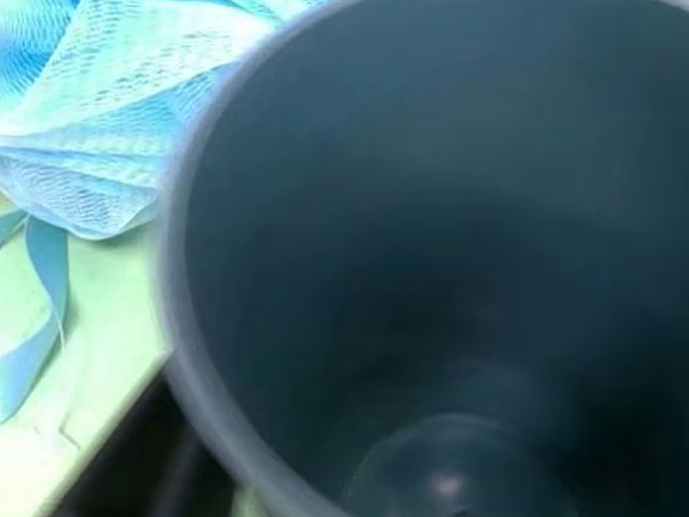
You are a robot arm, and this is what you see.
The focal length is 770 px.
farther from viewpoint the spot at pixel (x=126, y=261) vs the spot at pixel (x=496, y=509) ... the spot at pixel (x=126, y=261)
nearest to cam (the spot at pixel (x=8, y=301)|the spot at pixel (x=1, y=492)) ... the spot at pixel (x=1, y=492)
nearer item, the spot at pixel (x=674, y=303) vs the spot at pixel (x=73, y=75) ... the spot at pixel (x=674, y=303)
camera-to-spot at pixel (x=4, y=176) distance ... 18.3 centimetres
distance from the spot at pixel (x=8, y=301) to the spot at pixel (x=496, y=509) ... 12.4 centimetres
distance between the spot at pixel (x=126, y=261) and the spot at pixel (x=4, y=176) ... 3.3 centimetres
